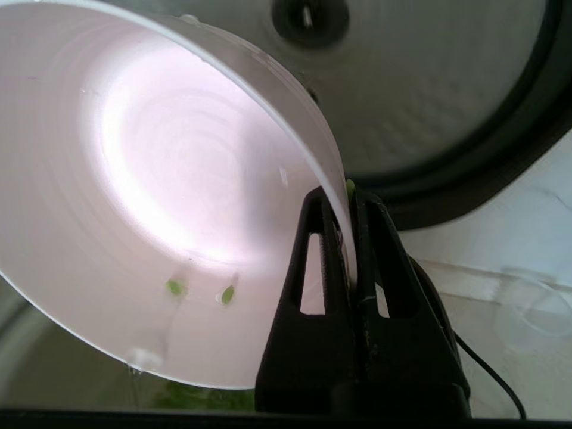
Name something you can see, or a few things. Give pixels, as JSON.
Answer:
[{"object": "pink bowl", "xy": [120, 196]}]

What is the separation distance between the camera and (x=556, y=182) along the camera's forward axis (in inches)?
16.58

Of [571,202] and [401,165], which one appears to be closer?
[401,165]

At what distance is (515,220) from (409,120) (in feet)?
0.998

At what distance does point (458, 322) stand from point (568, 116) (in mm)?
373

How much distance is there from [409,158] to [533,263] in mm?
348

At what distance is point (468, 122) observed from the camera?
8.68 inches

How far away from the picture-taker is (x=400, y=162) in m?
0.267

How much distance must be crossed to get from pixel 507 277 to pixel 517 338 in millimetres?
80

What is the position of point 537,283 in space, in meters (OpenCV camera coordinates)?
(0.344, 0.095, 0.504)

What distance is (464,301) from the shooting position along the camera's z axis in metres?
0.515

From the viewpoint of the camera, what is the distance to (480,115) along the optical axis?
0.214 metres

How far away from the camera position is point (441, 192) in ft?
0.833

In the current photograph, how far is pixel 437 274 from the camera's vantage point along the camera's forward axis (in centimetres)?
51.4

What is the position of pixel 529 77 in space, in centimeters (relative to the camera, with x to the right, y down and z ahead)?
(12.1, -6.8, 18.4)

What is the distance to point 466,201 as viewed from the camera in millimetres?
243

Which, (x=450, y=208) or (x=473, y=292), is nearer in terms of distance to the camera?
(x=450, y=208)
